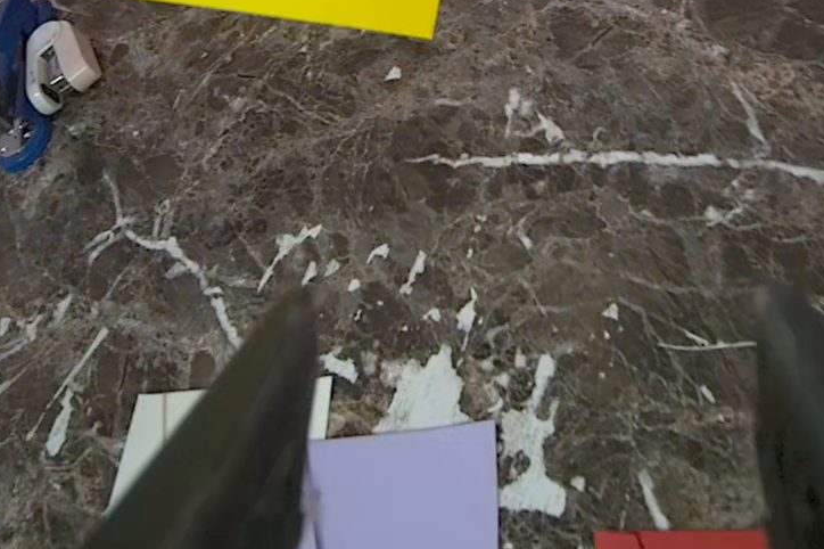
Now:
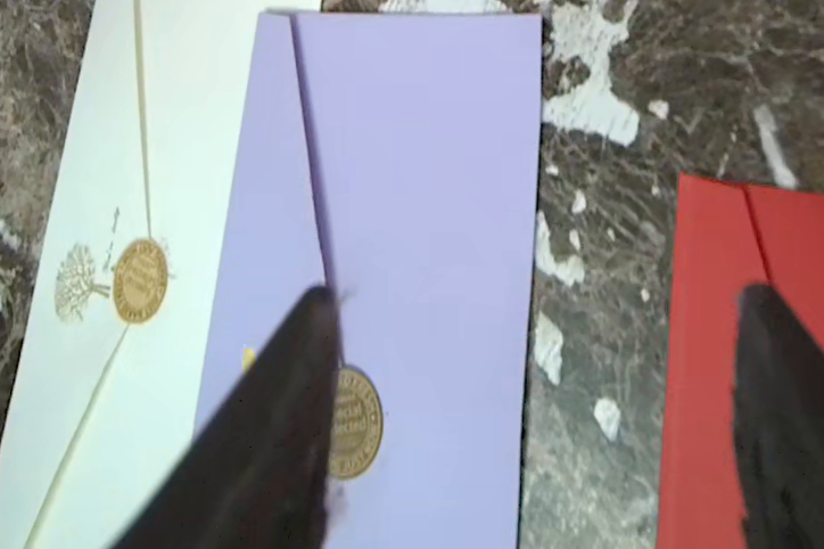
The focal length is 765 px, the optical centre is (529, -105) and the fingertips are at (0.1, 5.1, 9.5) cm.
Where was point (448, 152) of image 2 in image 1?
[431, 545]
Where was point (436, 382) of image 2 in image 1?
out of view
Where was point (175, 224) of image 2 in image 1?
out of view
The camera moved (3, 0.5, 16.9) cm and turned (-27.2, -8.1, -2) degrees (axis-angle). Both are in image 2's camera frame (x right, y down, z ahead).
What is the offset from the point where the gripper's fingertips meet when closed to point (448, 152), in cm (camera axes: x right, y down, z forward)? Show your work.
In image 1: (431, 545)
Lens distortion: small
Corrected for the turn = (431, 545) rotated by (27.2, 8.1, 2) degrees = (539, 70)
Parallax in x = 539 - 448 = 91 px
Pixels from centre = 539 - 529 = 10 px
Depth = (focal length * move right - pixels from centre * move ahead) / parallax = (765 * 3 - 10 * 16.9) / 91 = (2295 - 169) / 91 = 2126 / 91 = 23.4 cm
Right of the camera: about -2.5 cm
Down from the camera: about 7.3 cm
Offset = (right, down, depth) - fingertips = (-2.5, 7.3, 23.4) - (0.1, 5.1, 9.5) = (-2.6, 2.2, 13.9) cm
Would closing now pinch that exact spot? no
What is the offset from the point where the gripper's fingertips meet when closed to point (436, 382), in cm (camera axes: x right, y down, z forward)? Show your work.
In image 1: out of view, so can't triangulate
Depth by eye: about 21.5 cm
Right of the camera: about -2.6 cm
Down from the camera: about 12.8 cm
Offset = (right, down, depth) - fingertips = (-2.6, 12.8, 21.5) - (0.1, 5.1, 9.5) = (-2.7, 7.7, 12.0) cm
Would closing now pinch that exact spot? no
